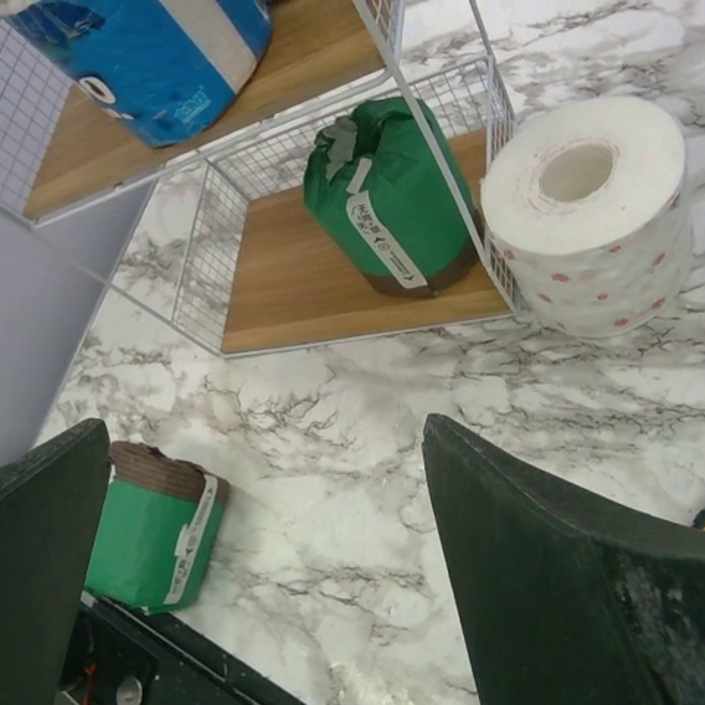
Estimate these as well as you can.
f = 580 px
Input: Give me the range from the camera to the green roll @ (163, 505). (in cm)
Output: 46.1
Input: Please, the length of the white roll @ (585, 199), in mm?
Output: 153
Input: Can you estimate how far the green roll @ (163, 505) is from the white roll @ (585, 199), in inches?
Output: 14.4
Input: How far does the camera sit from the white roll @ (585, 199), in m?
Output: 0.328
